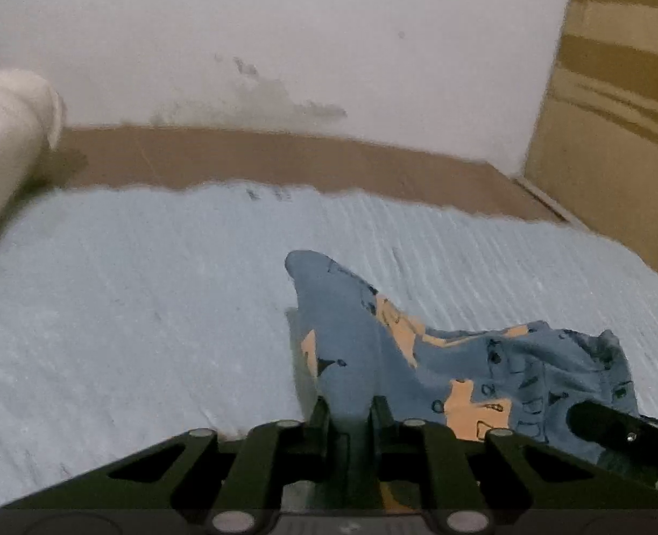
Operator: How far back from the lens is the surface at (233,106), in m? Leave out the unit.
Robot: 1.260
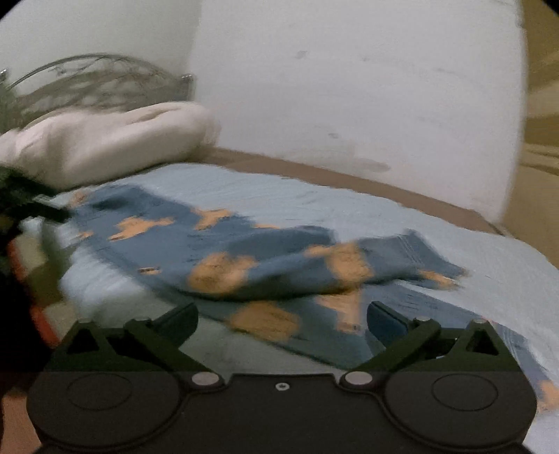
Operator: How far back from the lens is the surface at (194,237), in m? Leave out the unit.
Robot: 0.298
